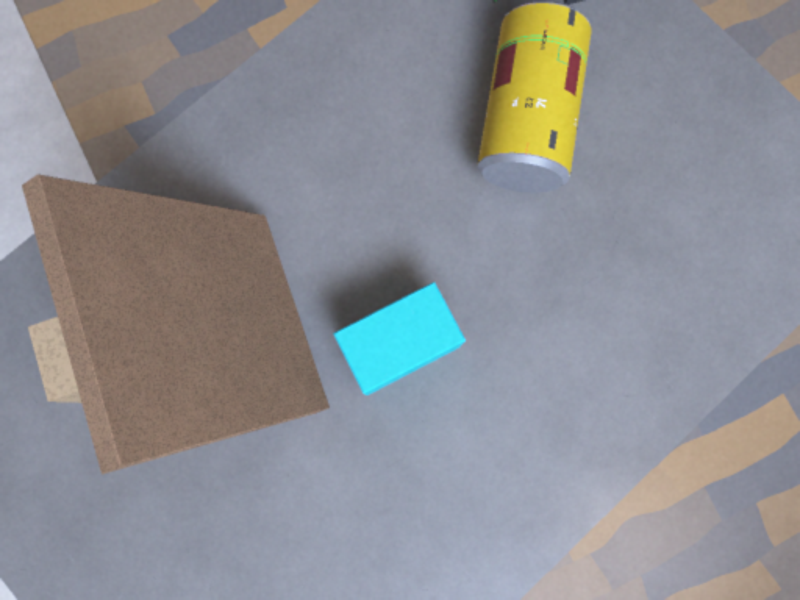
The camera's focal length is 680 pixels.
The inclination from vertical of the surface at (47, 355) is 90 degrees.
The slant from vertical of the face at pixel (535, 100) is 84 degrees.
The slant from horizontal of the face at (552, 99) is 14 degrees.
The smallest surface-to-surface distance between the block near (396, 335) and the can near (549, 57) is 9.2 cm.
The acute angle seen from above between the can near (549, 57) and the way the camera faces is 10 degrees.
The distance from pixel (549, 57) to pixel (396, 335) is 21.9 cm.
